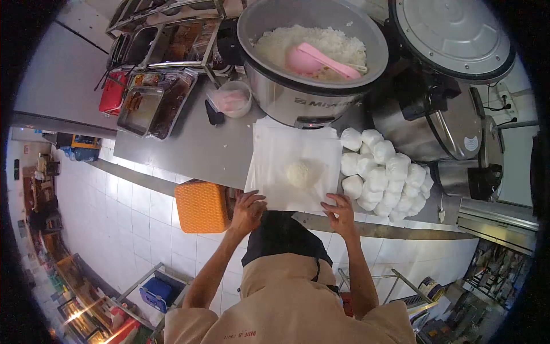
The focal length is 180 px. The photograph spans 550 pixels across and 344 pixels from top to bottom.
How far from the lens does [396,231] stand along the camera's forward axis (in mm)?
1399

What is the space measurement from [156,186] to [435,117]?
1.797 meters

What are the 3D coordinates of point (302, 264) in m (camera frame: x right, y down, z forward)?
(0.079, 0.267, 0.457)

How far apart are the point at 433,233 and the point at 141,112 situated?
124.10 inches

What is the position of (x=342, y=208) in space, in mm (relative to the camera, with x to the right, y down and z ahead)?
(211, 113, 511)

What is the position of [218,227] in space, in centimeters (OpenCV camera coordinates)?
(-29.6, 29.1, 85.7)

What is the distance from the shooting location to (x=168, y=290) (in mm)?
1213

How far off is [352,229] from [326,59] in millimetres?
469

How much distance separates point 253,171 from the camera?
0.596 metres

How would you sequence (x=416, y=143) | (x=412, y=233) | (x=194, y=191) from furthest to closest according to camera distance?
(x=412, y=233)
(x=194, y=191)
(x=416, y=143)

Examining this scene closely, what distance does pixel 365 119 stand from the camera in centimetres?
56.7

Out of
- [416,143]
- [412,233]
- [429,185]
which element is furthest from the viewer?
[412,233]

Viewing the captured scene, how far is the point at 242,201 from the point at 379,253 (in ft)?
5.236

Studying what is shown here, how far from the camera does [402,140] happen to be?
1.581 ft

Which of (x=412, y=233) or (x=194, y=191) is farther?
(x=412, y=233)

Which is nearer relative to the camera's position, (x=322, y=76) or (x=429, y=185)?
(x=322, y=76)

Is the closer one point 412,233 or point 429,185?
point 429,185

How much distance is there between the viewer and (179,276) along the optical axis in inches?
54.32

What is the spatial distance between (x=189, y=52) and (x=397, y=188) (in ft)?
2.918

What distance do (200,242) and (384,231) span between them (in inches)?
68.12

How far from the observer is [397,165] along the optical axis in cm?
43.2

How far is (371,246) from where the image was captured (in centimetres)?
140.8

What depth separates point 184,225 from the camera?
33.22 inches
